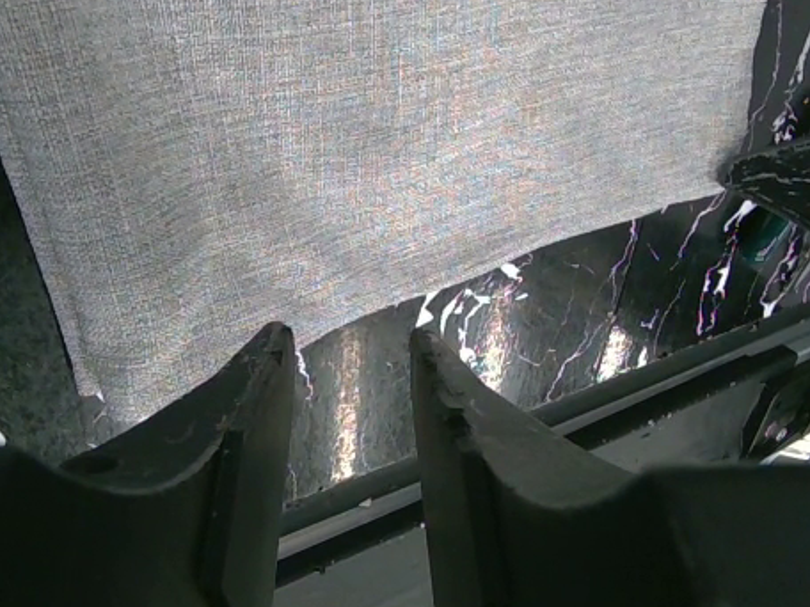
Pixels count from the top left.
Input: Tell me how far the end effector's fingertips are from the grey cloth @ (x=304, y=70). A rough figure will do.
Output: 7 cm
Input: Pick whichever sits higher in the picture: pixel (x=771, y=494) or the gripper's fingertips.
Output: the gripper's fingertips
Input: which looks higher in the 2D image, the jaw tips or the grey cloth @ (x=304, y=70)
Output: the grey cloth @ (x=304, y=70)
